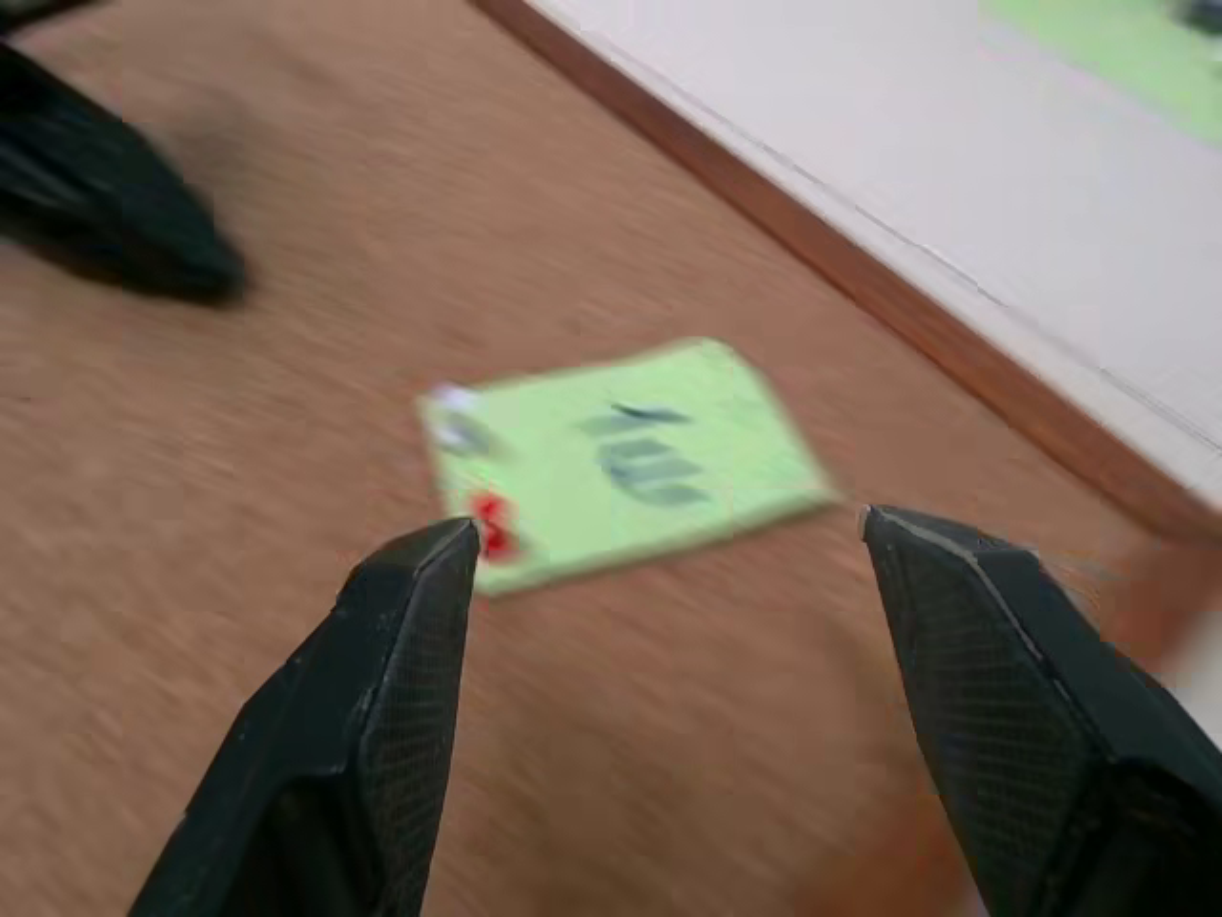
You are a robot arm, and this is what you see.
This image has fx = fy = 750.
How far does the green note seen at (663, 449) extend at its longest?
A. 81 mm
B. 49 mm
A. 81 mm
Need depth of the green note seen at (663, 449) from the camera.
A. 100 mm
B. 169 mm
B. 169 mm
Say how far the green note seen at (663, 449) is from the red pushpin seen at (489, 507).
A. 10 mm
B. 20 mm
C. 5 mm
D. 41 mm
D. 41 mm
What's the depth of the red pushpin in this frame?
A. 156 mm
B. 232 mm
A. 156 mm
